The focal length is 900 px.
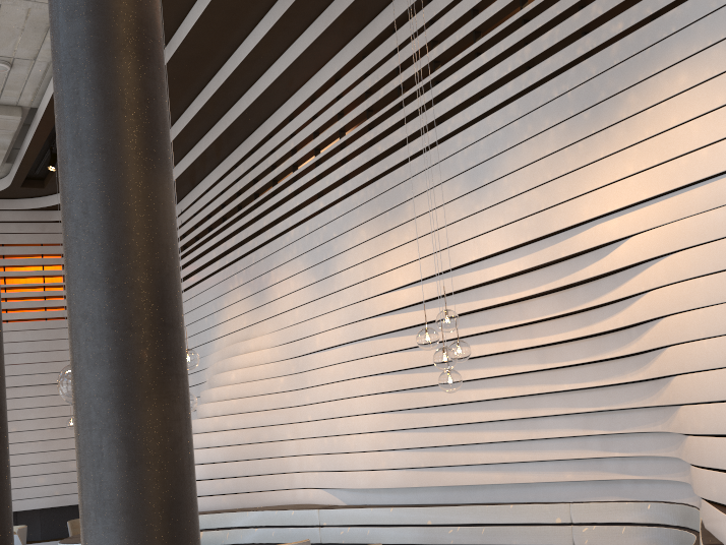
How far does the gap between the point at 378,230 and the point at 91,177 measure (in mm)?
5471

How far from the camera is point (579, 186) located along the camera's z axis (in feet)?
19.6

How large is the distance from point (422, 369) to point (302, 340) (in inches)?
85.2

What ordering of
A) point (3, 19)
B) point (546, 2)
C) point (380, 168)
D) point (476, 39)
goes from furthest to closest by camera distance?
point (3, 19) > point (380, 168) > point (476, 39) > point (546, 2)

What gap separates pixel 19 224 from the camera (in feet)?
49.4

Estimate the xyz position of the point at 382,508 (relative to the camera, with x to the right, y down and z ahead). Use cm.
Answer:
(19, 224, 836)

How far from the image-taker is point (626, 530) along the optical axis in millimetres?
6726

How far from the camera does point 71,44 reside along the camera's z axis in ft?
9.97

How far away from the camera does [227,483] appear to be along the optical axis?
33.1 feet

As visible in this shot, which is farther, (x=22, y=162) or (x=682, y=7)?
(x=22, y=162)

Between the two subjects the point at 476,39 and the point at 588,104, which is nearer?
the point at 588,104

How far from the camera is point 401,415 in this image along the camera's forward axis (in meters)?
8.22

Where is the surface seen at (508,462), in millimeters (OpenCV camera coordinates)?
(1223, 1588, 7385)

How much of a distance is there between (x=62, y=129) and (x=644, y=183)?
365cm

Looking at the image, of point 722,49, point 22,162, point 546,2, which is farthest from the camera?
point 22,162

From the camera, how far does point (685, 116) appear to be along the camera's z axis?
205 inches

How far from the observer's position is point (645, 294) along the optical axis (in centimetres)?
557

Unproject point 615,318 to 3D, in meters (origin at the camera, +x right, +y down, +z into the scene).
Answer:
(1.70, 0.31, 5.96)

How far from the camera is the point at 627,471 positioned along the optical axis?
667 cm

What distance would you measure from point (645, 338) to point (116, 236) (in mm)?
3825

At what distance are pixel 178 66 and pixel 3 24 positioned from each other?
1776 mm

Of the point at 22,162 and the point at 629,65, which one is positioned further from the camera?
the point at 22,162

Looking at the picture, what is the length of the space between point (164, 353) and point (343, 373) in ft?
20.0
